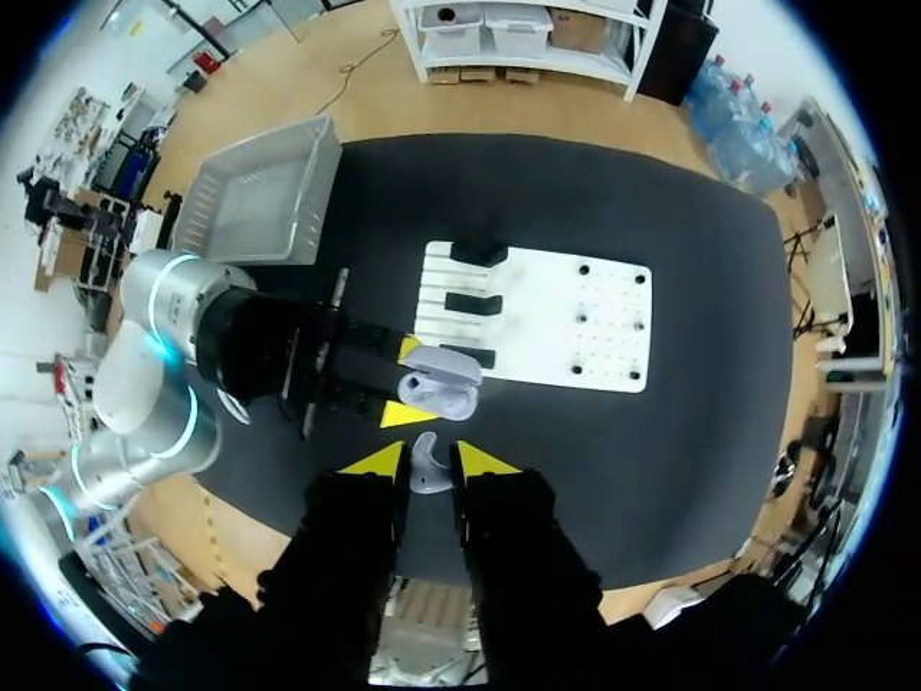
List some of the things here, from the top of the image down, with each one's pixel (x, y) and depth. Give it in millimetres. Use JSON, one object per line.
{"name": "translucent plastic bin", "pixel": [262, 199], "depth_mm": 448}
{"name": "white perforated board", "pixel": [574, 321], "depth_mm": 338}

